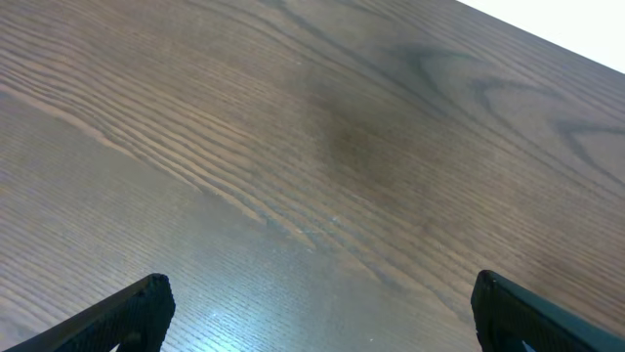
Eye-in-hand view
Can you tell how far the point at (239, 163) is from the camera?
About 34.7 cm.
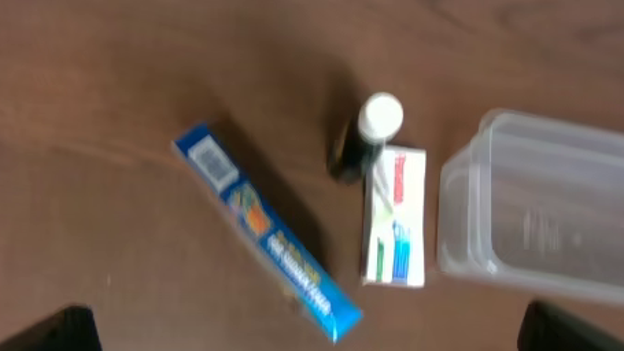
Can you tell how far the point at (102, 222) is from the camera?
About 37.1 cm.
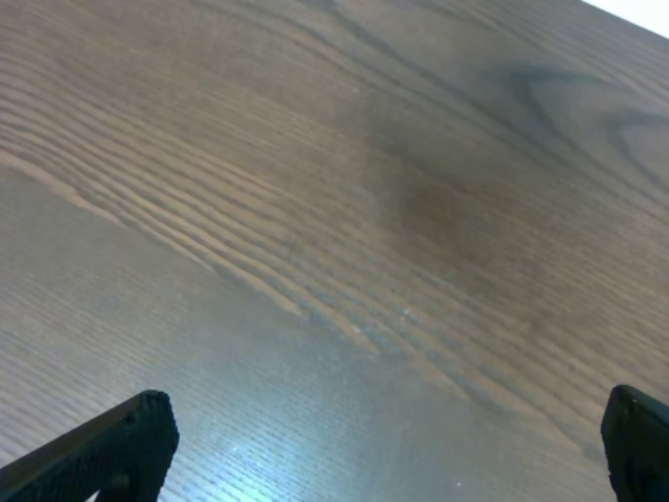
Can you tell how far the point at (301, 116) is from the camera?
About 37.1 cm.
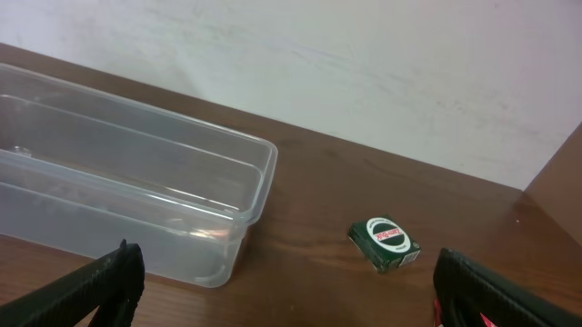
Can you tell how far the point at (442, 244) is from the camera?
About 41.2 cm.
